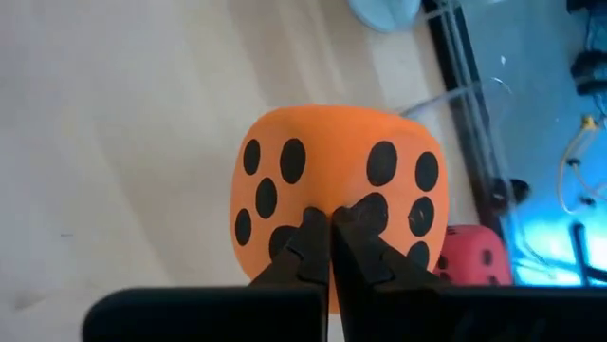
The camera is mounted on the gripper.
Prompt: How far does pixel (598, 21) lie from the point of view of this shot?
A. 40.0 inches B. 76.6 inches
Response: B

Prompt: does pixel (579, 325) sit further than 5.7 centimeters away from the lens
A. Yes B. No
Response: B

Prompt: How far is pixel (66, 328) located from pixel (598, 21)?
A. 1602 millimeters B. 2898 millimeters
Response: B

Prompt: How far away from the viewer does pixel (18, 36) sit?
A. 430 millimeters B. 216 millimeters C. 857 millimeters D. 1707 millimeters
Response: B

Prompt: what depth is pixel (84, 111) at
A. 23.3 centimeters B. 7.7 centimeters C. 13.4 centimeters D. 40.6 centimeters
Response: A

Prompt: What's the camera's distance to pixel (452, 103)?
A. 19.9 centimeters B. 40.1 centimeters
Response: B

